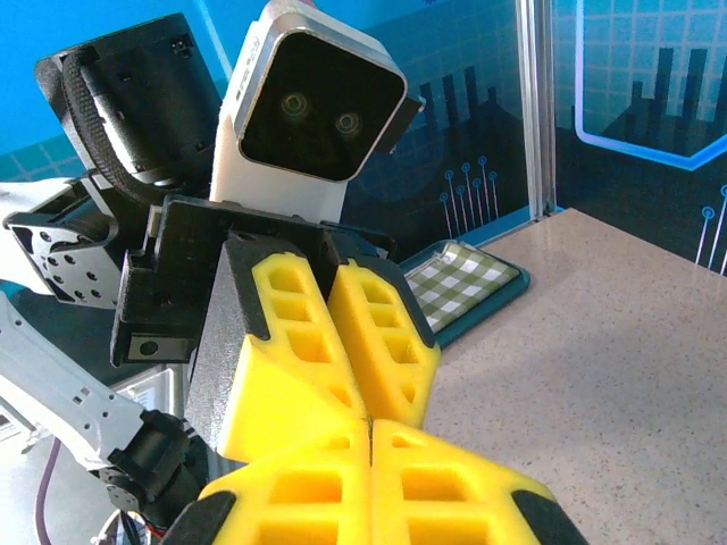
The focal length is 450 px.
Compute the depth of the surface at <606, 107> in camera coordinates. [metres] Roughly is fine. about 0.70 meters
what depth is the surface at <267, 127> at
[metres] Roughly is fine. about 0.13 meters
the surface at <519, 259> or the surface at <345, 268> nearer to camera the surface at <345, 268>
